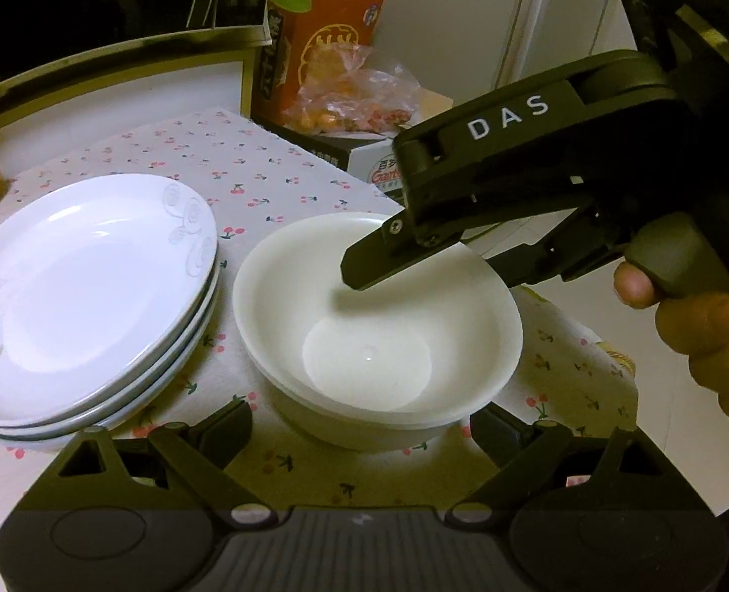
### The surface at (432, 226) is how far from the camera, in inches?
around 4 in

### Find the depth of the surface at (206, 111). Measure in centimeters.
around 42 cm

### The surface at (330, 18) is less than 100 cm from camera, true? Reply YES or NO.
YES

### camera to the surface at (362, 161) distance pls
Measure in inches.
around 24 in

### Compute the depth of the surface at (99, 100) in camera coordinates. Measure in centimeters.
around 33 cm

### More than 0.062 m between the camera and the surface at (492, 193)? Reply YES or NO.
YES

